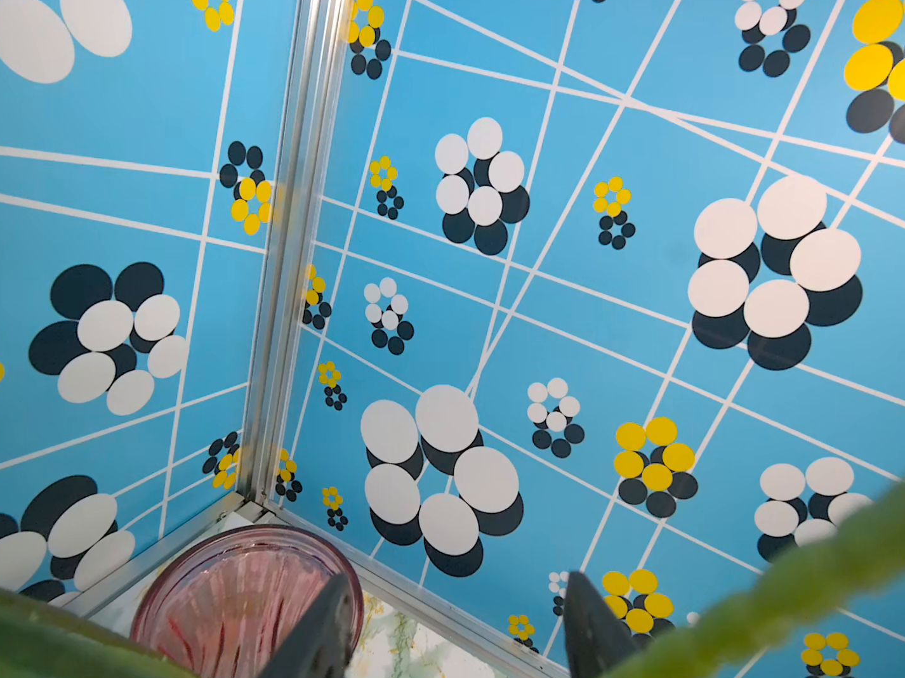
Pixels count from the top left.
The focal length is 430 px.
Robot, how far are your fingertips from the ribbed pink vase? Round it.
About 7 in.

